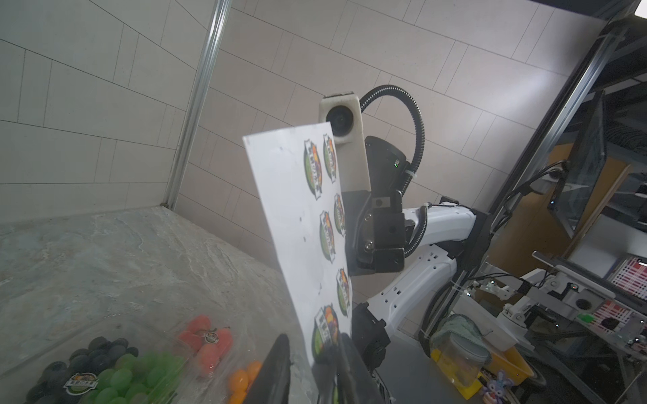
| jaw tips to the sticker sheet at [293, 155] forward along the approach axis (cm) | 1.6 |
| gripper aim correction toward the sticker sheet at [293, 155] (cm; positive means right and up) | (-0.7, 6.9) |
